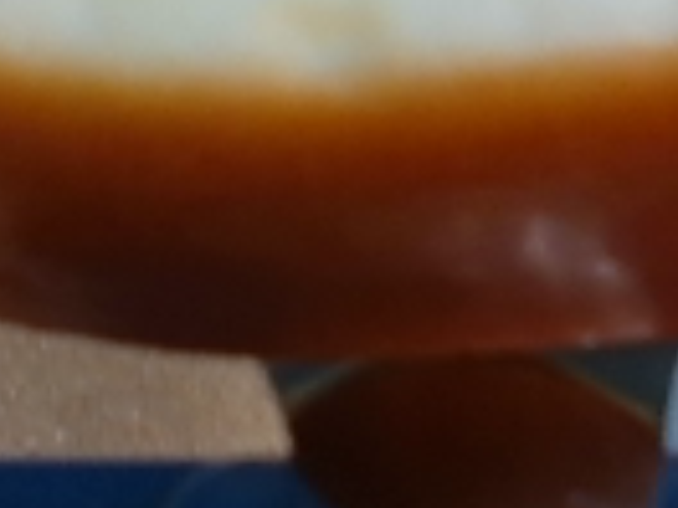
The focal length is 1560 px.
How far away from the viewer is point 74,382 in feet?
1.258

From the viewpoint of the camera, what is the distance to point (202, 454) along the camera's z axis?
0.377 meters

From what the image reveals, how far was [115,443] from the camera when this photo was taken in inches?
14.87

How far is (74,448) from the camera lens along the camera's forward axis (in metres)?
0.376
